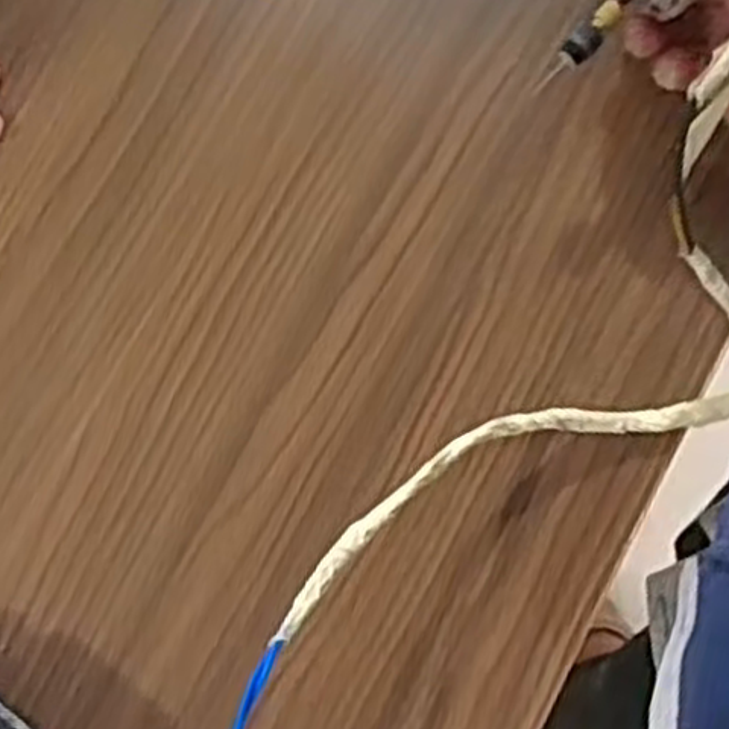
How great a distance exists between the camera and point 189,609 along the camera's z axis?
19.66 inches

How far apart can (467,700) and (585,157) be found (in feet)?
0.85

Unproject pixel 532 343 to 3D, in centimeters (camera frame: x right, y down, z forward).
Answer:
(7.7, -0.9, 53.0)

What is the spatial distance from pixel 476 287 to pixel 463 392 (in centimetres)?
5.2

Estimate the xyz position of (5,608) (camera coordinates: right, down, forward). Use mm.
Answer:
(-162, 110, 494)

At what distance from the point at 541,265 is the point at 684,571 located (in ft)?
0.53

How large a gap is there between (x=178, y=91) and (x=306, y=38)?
6.7 centimetres

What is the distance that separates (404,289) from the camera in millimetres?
534

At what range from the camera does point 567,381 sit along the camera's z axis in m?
0.52

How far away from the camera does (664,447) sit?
518 mm

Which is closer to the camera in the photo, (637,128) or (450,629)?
(450,629)

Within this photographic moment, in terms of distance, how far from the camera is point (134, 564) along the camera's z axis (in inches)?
19.76

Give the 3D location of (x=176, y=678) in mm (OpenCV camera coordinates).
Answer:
(-84, 140, 491)

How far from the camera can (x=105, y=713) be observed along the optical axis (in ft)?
1.59

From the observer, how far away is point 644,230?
0.54m

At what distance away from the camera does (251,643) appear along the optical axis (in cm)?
49.5

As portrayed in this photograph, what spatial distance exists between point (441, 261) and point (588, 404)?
0.10 metres

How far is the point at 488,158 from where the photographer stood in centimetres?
55.3

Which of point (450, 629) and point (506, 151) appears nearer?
point (450, 629)

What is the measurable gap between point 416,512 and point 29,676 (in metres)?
0.19
